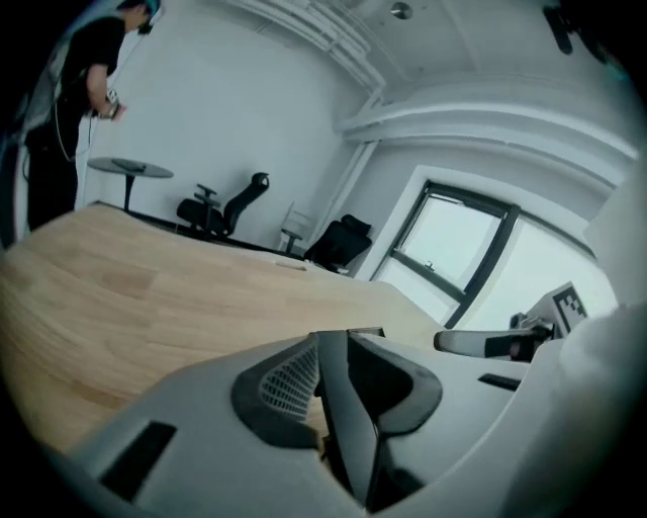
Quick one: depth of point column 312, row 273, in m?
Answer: 0.502 metres
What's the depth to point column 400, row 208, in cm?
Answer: 136.2 centimetres
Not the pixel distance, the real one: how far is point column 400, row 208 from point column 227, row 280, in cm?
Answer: 151.2 centimetres
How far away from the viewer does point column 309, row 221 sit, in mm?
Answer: 2061 millimetres
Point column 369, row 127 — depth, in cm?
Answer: 139.4 centimetres
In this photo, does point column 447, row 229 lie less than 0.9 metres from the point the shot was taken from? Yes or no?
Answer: no
